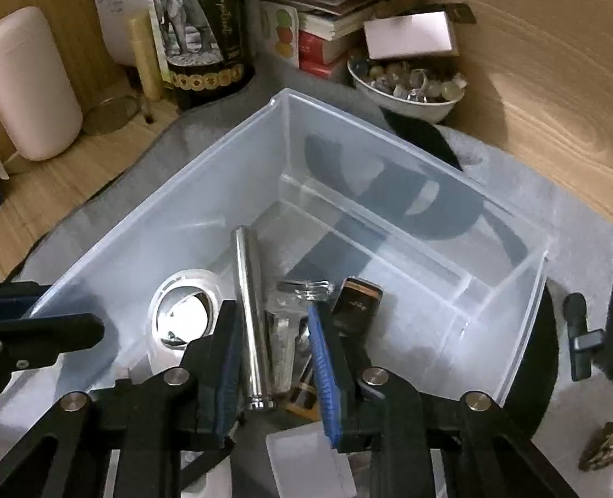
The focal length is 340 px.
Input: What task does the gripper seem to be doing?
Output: Picking up an item from a bin
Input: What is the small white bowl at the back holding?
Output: Small, shiny rounded objects
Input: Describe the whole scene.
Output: A black gripper with blue on one finger reaches into a clear plastic bin that holds a shiny metal rod and other small items. The bin sits on grey fabric with dark patches. Behind it are a dark bottle with a decorated label, a stack of books or boxes and a white bowl, with wooden surfaces around them.
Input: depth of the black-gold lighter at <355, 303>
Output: approx. 7.0 inches
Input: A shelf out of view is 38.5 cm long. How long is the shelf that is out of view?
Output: The shelf is 38.5 cm long.
